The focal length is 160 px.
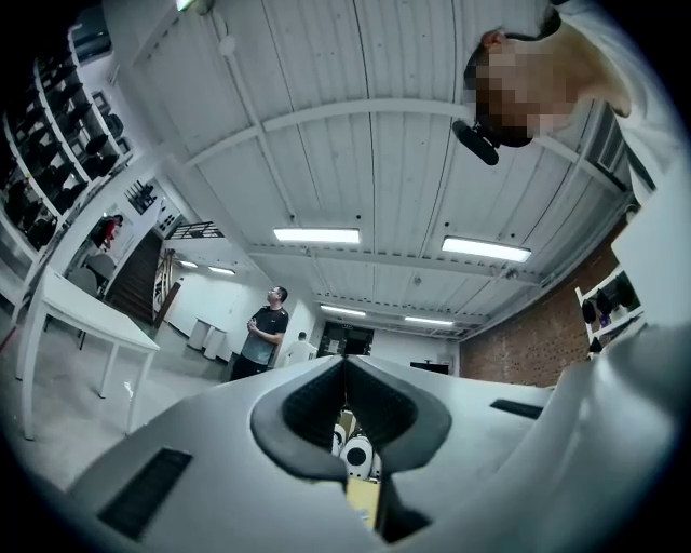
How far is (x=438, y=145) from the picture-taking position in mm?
1184

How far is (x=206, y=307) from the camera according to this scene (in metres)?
3.986

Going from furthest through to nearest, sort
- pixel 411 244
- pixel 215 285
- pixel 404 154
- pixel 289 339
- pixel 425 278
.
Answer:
pixel 215 285
pixel 289 339
pixel 425 278
pixel 411 244
pixel 404 154

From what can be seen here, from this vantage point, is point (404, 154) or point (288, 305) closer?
point (404, 154)

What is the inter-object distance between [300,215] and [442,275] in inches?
107.22

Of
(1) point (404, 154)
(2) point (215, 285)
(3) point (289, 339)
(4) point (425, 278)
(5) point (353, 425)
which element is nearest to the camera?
(1) point (404, 154)

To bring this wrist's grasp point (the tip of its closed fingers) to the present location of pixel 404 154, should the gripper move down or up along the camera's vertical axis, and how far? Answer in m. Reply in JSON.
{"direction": "up", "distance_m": 1.284}

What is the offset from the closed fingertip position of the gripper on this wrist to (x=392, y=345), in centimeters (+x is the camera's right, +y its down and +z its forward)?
(154.5, 213.1, 477.6)

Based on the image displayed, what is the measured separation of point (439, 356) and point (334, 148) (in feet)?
19.271

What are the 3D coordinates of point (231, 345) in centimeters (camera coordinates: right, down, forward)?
(-272.6, 166.5, 336.0)

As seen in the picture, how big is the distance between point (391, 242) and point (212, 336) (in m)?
4.553

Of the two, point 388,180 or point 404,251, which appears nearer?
point 388,180

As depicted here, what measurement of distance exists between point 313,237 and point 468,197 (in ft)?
6.404

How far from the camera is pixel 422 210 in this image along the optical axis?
1.849m

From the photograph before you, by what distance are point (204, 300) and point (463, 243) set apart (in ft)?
20.519

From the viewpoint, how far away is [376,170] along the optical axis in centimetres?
159.0

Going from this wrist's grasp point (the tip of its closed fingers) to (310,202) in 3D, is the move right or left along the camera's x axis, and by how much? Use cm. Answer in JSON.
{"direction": "left", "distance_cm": 47.7}

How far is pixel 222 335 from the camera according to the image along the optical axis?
339.6 cm

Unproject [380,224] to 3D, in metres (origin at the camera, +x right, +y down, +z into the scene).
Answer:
(0.520, -0.746, 2.223)

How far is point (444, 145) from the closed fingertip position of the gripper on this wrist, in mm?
1935

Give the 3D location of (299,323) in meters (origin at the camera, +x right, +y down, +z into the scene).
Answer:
(-1.131, 1.201, 4.033)

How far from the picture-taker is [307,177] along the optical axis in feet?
6.021

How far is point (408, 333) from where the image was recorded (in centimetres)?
495.6

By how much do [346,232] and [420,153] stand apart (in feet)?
3.847

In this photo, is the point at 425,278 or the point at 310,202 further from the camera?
the point at 425,278

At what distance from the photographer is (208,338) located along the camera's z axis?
325.0 centimetres

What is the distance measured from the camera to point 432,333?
467.8 centimetres
